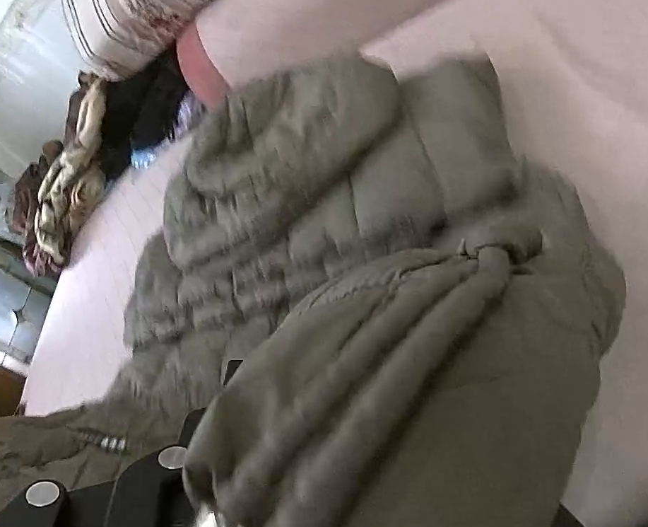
Query: The spot at x=555, y=37 vs the spot at x=623, y=179: is the first one nearer the camera? Yes or no?
Result: No
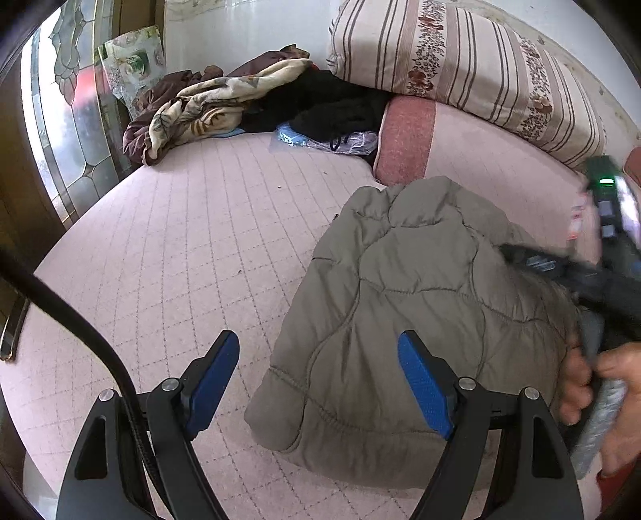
Query: The spot at x=272, y=199 vs the spot at x=304, y=243: is the first one nearer the camera? Yes or no?
Result: No
